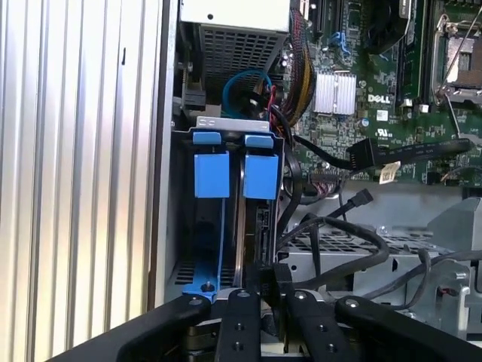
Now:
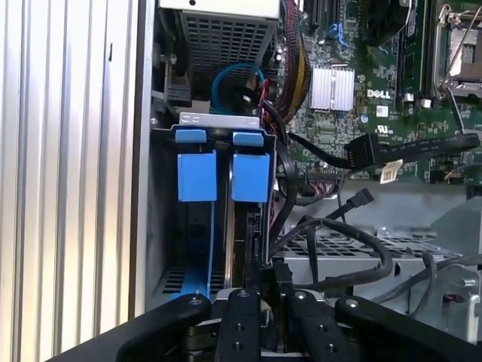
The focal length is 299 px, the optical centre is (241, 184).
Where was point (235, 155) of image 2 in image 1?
[247, 156]
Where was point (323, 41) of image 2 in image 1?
[326, 48]
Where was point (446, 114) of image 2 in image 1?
[443, 118]
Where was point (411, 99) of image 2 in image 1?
[410, 104]
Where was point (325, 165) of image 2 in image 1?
[327, 166]
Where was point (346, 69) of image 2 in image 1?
[348, 75]
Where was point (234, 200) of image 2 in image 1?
[245, 196]
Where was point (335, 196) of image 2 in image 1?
[336, 196]
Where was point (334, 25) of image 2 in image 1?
[337, 33]
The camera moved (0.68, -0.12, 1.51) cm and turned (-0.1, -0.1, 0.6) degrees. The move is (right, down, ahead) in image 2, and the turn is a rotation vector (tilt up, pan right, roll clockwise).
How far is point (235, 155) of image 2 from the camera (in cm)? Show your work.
Same point in image 1: (247, 156)
Lens distortion: small
With the camera's turn undone = (247, 156) rotated by (0.1, 0.1, -0.6) degrees = (247, 155)
Disparity in x = 247 - 235 = 12 px
Pixels from centre = 247 - 241 = 6 px
Depth = (focal length · move right - pixels from centre · move ahead) / disparity = (299 · 0.68 - 6 · 1.51) / 12 = (203.32 - 9.06) / 12 = 194.26 / 12 = 16.2 cm
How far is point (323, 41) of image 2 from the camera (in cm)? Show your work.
Same point in image 1: (326, 48)
Lens distortion: small
With the camera's turn undone = (326, 48) rotated by (0.1, 0.1, -0.6) degrees = (325, 46)
Disparity in y = 46 - 41 = 5 px, too small to triangulate
Estimated depth ≈ 30.1 cm
